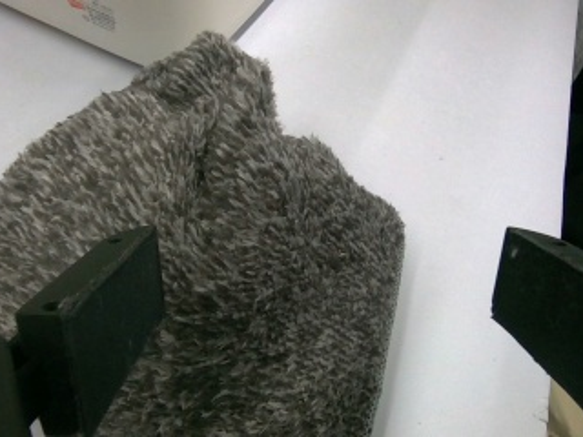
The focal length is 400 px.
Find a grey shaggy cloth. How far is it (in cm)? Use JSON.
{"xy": [173, 159], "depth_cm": 11.4}
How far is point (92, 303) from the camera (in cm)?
6.3
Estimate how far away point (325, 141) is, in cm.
20.9
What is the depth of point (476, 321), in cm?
17.1
